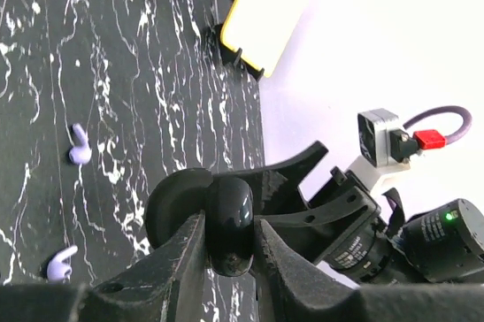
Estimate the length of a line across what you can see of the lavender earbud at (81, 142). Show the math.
True size ~ 2.8 cm
Edge pixels: (79, 163), (83, 129)
Size in pixels = sqrt((83 - 79)**2 + (163 - 129)**2) = 34 px
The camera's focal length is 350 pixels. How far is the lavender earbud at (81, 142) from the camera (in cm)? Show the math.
Depth = focal length * true size / size in pixels = 350 * 2.8 / 34 = 28.8 cm
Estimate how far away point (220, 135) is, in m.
0.576
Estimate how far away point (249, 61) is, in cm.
65.8
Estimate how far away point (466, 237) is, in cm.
25.8
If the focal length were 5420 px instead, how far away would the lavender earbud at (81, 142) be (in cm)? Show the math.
Depth = focal length * true size / size in pixels = 5420 * 2.8 / 34 = 446.4 cm
